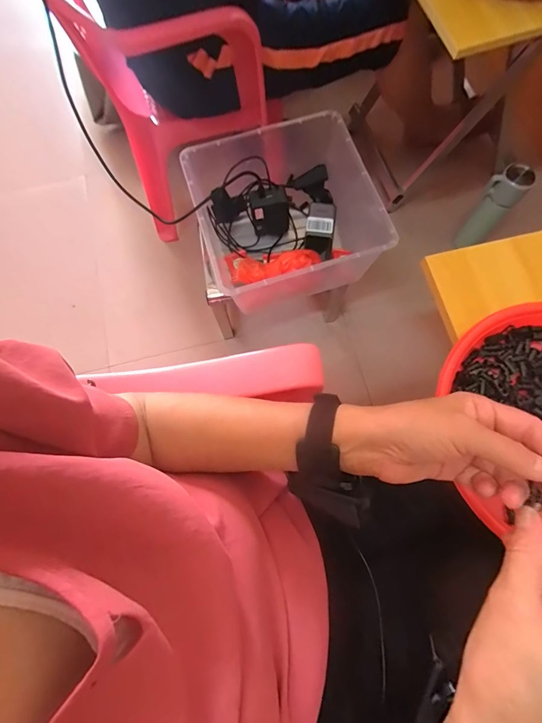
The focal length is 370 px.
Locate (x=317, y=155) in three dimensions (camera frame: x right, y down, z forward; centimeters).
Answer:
(9.5, -41.8, 74.9)

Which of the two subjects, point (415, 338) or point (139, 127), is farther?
point (415, 338)

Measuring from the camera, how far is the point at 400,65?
0.934 metres

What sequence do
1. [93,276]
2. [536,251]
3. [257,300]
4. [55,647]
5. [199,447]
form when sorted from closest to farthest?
1. [55,647]
2. [199,447]
3. [536,251]
4. [257,300]
5. [93,276]

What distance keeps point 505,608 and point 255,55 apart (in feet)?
2.713

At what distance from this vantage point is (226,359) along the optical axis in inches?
15.48

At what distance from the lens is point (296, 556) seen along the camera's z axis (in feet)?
1.087

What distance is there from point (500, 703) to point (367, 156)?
115.5 centimetres

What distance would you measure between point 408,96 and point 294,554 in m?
1.197

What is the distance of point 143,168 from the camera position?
3.053ft

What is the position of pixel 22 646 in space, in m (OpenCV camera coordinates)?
(-0.119, 0.136, 0.176)

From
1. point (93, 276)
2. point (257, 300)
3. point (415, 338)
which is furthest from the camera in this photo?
point (93, 276)

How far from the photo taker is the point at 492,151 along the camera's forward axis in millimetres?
1014

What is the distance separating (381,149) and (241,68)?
70.3 cm

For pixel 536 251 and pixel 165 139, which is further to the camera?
pixel 165 139

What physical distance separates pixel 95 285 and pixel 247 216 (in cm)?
94.8

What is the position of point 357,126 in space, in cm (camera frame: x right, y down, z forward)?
(26.8, -73.3, 115.0)

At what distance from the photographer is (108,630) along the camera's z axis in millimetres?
173

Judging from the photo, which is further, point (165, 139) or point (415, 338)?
point (415, 338)

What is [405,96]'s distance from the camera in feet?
3.360

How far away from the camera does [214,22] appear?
0.554 metres

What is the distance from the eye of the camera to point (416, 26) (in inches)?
32.54

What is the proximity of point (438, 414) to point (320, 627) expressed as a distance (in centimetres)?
20.7
